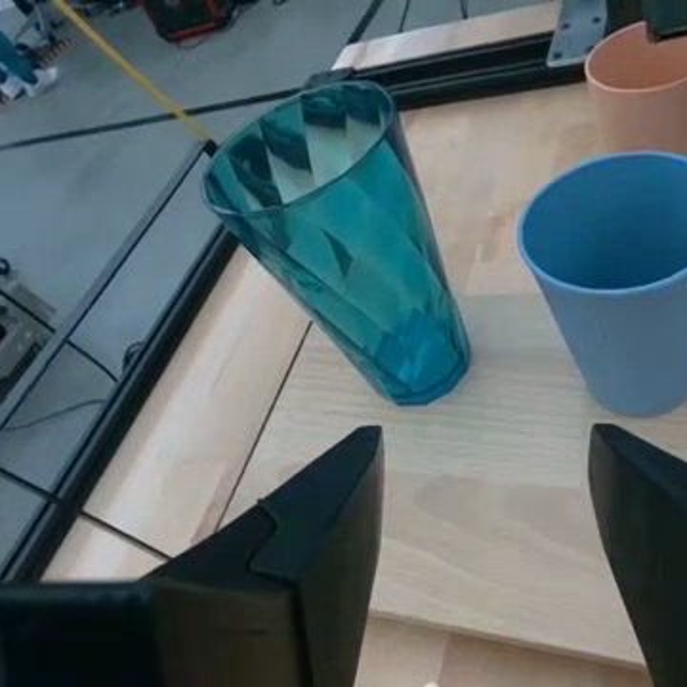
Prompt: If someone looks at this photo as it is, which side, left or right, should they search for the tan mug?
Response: right

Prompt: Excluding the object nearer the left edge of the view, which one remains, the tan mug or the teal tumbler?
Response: the tan mug

